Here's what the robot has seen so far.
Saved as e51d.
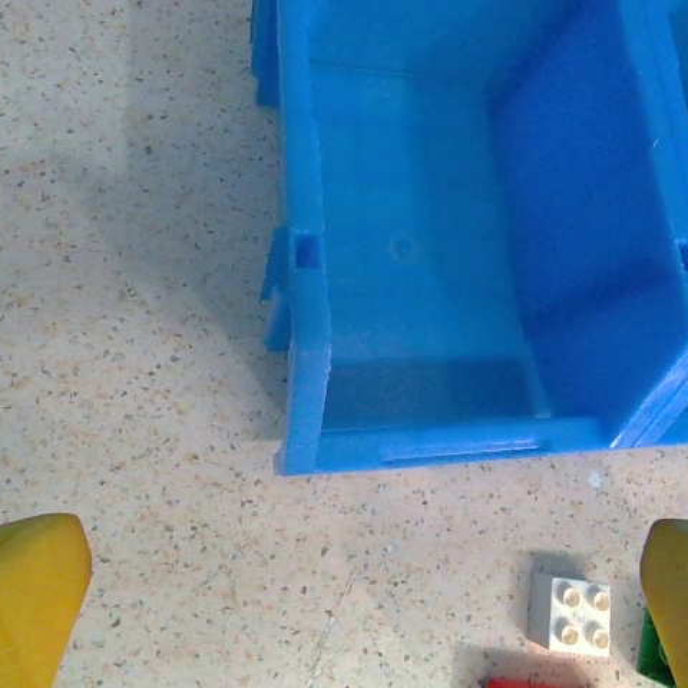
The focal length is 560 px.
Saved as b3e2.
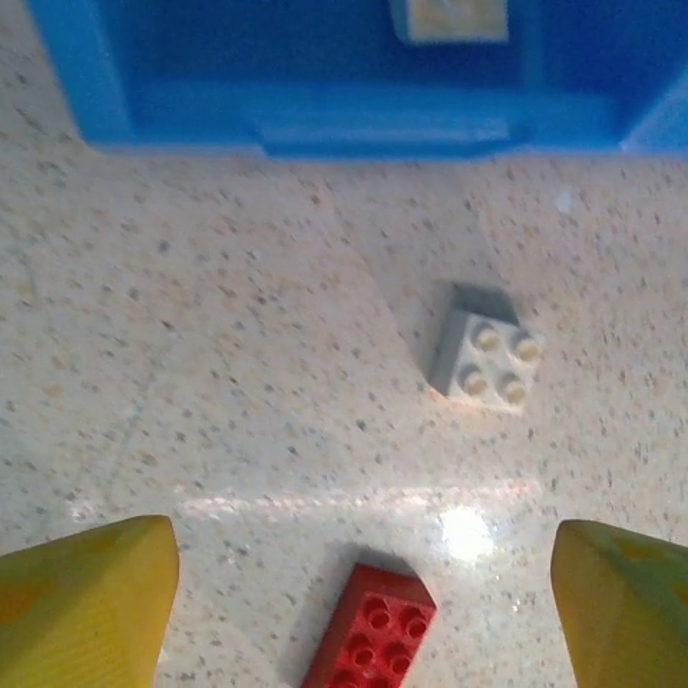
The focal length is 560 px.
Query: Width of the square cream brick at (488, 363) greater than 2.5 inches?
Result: no
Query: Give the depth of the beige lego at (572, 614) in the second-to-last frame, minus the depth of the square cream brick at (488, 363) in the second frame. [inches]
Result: 2.2 inches
